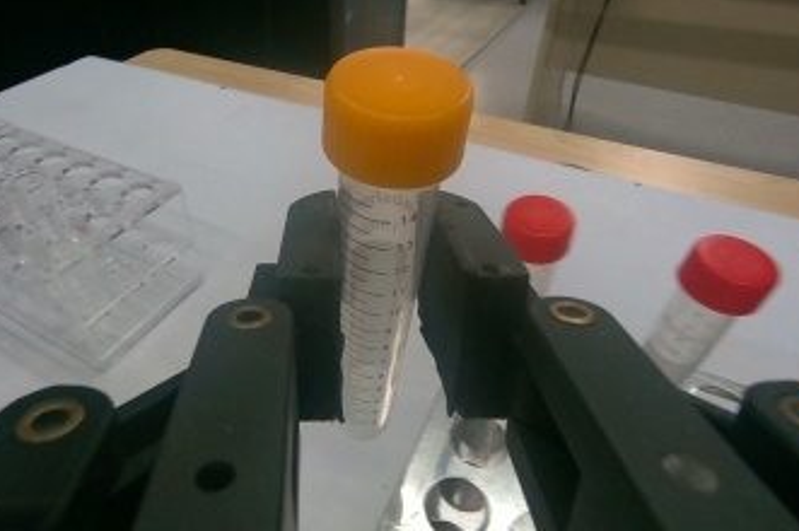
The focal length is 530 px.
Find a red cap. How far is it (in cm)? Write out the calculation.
Pixel: (727, 273)
Edges: (711, 308), (744, 243)
Apparent size = √((744 − 711)² + (308 − 243)²) = 73 px
Real size ≈ 2.0 cm
Distance from the camera = focal length × real size ÷ apparent size = 530 × 2.0 ÷ 73 = 14.5 cm
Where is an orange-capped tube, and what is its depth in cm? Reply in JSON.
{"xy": [397, 90], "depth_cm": 6.9}
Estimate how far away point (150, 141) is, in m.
0.465
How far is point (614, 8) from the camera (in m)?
1.330
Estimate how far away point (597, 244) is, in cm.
35.0
